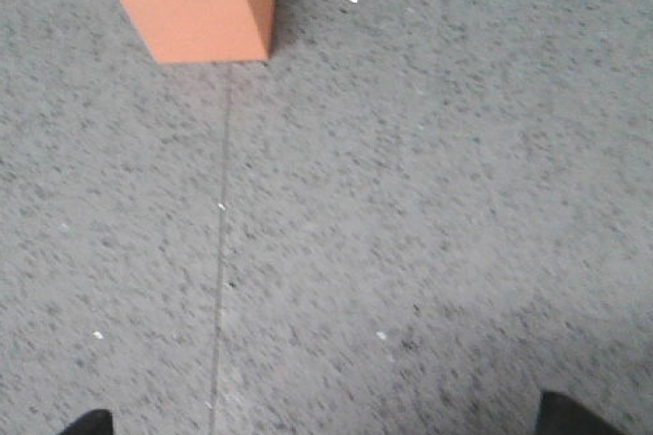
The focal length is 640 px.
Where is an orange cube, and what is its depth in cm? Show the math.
Position in the image: (189, 17)
Edge pixels: (132, 19), (273, 19)
Span in the image = 273 - 132 = 141 px
Actual span ≈ 6.9 cm
Distance from the camera = focal length * actual span / span in the image = 640 * 6.9 / 141 = 31.3 cm
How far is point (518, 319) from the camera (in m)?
0.27
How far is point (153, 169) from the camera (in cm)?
32.0
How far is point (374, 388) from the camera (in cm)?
26.8
